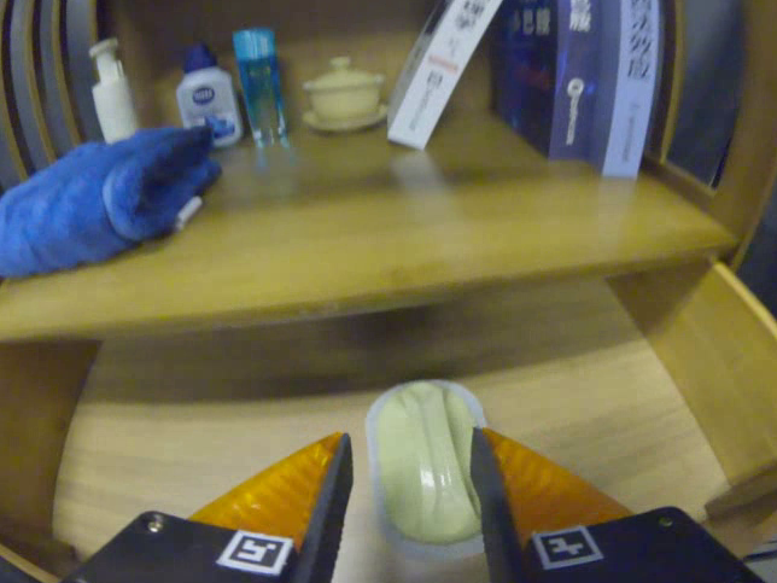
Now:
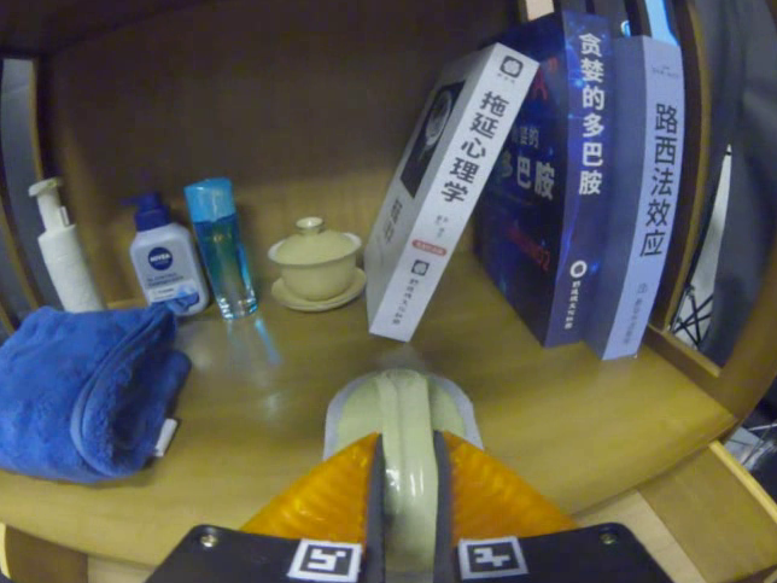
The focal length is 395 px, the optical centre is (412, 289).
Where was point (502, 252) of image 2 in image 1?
[513, 95]
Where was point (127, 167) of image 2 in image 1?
[177, 36]
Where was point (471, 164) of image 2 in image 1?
[478, 6]
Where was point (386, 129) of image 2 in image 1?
[412, 4]
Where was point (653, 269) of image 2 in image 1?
[642, 94]
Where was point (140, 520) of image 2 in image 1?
[146, 279]
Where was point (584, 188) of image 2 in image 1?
[574, 25]
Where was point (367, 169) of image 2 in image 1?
[394, 32]
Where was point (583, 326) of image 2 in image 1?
[583, 143]
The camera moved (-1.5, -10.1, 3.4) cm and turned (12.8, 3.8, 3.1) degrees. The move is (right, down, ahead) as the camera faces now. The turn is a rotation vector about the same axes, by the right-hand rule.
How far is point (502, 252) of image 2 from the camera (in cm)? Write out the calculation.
In image 1: (513, 95)
Lens distortion: too large to triangulate
Depth ~ 33.6 cm
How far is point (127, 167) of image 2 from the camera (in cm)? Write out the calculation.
In image 1: (177, 36)
Lens distortion: too large to triangulate
Depth ~ 30.6 cm
